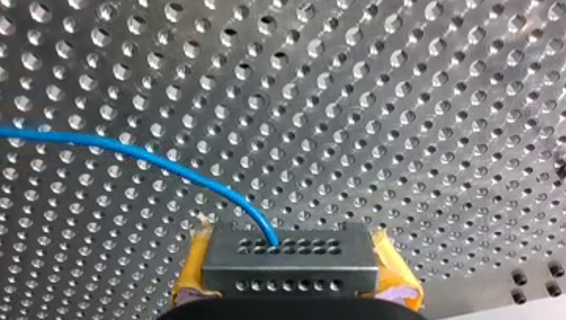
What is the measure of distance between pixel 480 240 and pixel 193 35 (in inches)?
10.21

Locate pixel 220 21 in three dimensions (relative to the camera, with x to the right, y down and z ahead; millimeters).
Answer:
(-31, -68, 236)

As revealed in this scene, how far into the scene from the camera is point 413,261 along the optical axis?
37.1 cm

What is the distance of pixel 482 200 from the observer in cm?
32.9

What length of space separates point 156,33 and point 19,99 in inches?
3.52

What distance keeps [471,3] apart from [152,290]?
12.13 inches

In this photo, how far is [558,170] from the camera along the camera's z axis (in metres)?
0.314

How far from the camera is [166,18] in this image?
0.234 m

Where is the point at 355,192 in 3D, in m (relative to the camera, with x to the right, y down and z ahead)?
(0.049, 0.022, 0.318)

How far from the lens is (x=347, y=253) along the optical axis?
11.0cm

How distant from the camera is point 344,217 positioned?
13.19 inches

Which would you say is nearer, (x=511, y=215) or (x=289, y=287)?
(x=289, y=287)

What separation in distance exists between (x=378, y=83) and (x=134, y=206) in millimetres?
177

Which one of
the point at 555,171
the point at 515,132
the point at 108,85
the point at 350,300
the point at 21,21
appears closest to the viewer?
the point at 350,300

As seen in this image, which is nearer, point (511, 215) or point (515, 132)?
point (515, 132)

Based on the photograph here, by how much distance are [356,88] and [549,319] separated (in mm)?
342

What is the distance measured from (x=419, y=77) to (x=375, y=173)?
0.236 ft

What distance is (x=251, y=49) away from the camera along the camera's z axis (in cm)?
24.9

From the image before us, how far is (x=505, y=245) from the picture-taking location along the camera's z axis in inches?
14.30

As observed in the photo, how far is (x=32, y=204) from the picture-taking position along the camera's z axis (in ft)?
1.018

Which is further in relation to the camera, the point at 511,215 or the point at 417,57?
the point at 511,215

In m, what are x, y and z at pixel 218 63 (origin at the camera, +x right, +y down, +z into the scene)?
(-0.034, -0.051, 0.253)

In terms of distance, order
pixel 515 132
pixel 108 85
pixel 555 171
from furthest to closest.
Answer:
pixel 555 171 > pixel 515 132 > pixel 108 85
